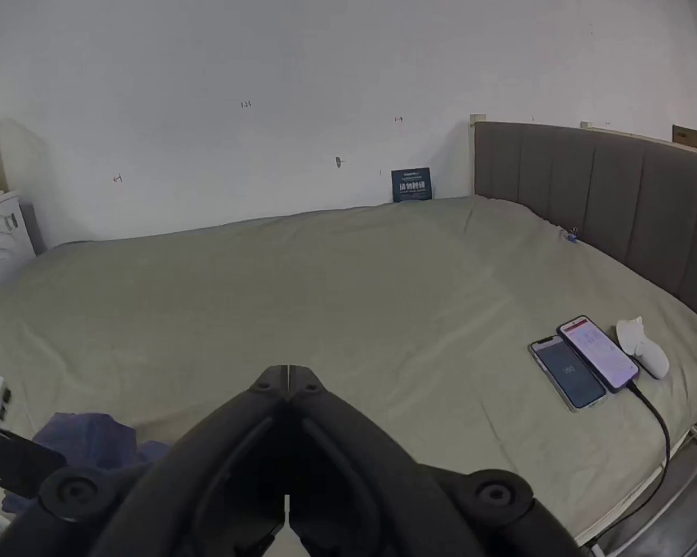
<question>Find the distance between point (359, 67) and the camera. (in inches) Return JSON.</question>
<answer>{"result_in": 39.7}</answer>
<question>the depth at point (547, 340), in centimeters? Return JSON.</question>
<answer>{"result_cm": 44.2}</answer>
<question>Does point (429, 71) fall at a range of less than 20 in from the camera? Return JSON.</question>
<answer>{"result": false}</answer>
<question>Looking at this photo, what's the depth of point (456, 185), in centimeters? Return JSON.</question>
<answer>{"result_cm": 130.0}</answer>
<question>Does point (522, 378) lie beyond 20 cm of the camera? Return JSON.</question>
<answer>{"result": true}</answer>
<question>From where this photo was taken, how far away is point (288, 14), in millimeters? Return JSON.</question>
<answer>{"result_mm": 860}</answer>
